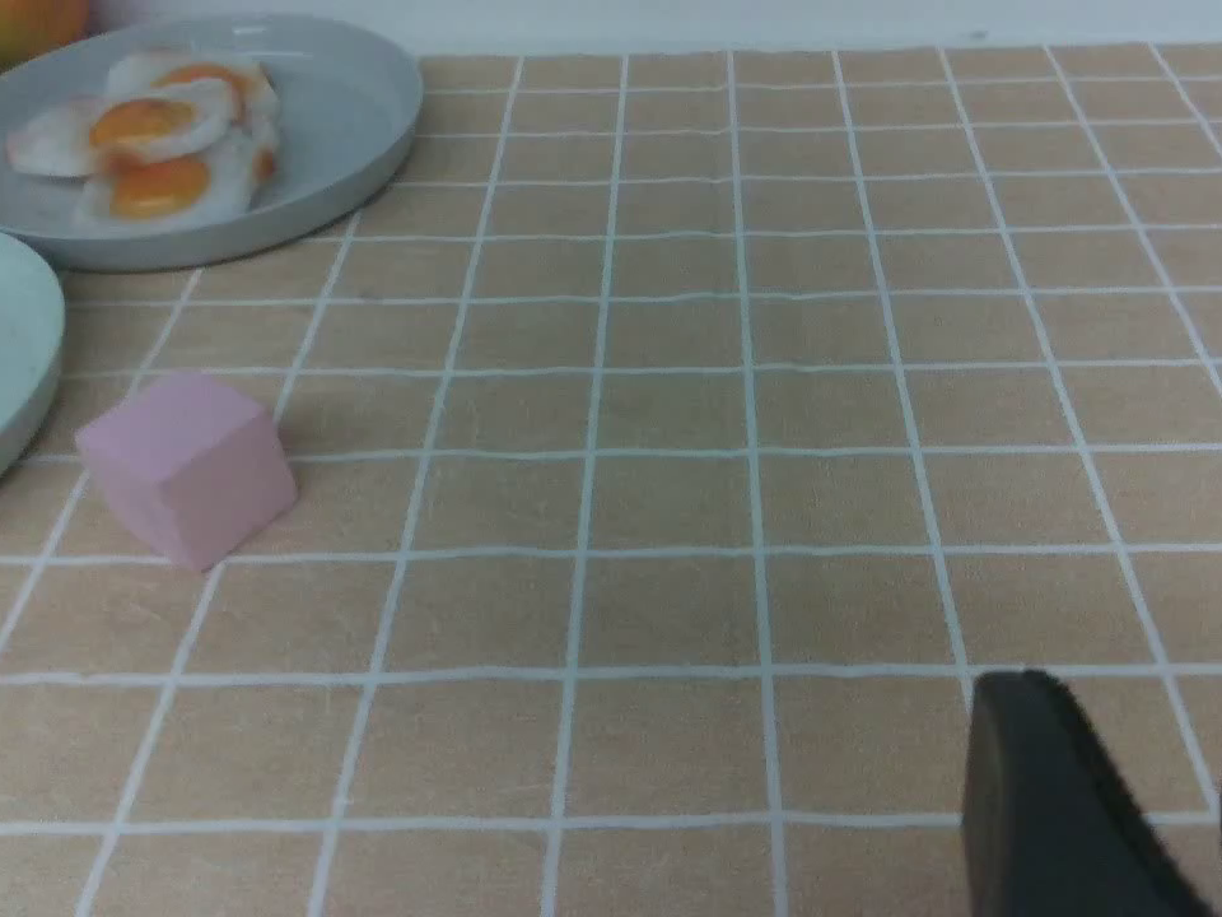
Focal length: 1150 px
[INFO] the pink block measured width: 52 mm.
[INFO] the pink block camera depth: 293 mm.
